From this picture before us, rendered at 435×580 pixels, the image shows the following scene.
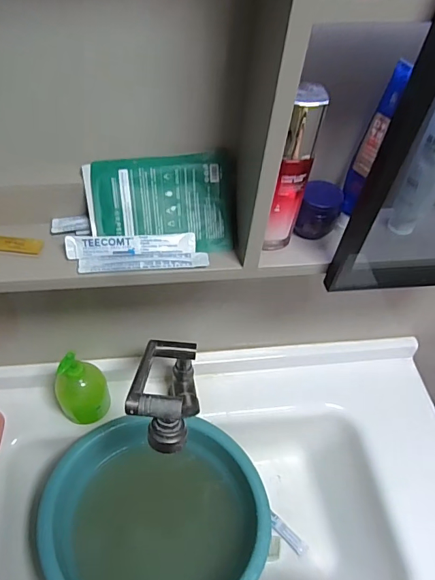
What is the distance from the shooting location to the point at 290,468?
817mm

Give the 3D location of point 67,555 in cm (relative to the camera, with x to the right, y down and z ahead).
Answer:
(-23.0, 40.4, 57.5)

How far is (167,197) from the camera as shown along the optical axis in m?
0.489

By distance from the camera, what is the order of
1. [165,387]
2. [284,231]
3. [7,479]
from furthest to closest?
[165,387] → [7,479] → [284,231]

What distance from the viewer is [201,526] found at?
66.1 cm

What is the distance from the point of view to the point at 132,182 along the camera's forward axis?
1.574ft

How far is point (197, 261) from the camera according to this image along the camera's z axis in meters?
0.482

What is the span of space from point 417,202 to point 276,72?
258mm

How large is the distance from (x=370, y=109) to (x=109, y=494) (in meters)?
0.647

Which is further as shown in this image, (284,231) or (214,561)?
(214,561)

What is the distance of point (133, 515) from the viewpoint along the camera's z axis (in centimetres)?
65.5

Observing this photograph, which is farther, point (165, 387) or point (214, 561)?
point (165, 387)

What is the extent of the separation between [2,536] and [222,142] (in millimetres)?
639

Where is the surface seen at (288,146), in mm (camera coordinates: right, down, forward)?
(67, -136, 446)

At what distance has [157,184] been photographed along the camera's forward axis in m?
0.485

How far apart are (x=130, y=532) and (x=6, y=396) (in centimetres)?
32.0

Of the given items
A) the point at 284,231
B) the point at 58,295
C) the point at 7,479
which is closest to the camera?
the point at 284,231

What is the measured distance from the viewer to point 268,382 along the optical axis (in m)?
0.951

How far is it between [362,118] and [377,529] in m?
0.611

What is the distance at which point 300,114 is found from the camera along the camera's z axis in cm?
42.9

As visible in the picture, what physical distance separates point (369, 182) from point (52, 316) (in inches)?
26.80

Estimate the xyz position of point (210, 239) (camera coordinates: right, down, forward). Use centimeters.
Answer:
(-0.9, -5.4, 50.0)

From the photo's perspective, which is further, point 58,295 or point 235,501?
point 58,295
